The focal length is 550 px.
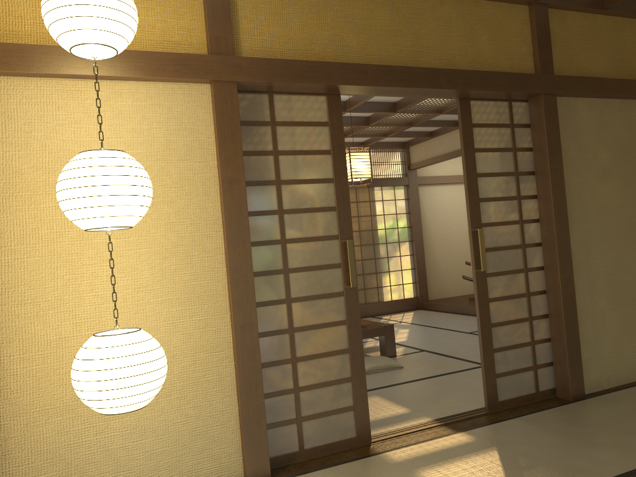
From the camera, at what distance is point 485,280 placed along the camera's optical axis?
392 cm

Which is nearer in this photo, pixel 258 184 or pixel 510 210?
pixel 258 184

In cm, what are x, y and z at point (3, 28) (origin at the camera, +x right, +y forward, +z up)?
(-154, 269, 103)

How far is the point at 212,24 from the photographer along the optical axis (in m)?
3.05

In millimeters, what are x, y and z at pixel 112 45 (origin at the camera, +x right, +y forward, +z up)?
(-814, 2178, 763)

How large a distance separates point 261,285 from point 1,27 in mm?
1876

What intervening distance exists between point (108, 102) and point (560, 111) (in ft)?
10.4

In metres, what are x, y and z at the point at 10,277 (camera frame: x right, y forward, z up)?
(-1.48, 2.65, -0.19)

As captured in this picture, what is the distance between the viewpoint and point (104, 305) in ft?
9.21

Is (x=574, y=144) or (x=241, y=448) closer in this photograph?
(x=241, y=448)

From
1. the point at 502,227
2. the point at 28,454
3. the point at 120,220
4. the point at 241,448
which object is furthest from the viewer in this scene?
the point at 502,227

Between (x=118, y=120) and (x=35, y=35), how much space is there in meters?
0.55

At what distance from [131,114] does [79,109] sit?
0.83 feet

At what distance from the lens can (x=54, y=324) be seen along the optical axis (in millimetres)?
2714

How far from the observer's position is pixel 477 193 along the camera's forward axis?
394 cm

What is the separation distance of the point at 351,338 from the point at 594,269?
80.9 inches

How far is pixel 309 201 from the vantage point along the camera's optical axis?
11.2 ft

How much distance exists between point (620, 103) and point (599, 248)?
3.92 ft

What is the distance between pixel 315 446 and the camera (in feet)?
11.0

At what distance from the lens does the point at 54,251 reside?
8.95ft

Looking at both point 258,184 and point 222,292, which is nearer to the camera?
point 222,292

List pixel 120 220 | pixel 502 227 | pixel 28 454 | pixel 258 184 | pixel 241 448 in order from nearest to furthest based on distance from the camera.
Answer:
pixel 120 220 < pixel 28 454 < pixel 241 448 < pixel 258 184 < pixel 502 227

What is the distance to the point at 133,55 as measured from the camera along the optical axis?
9.38ft
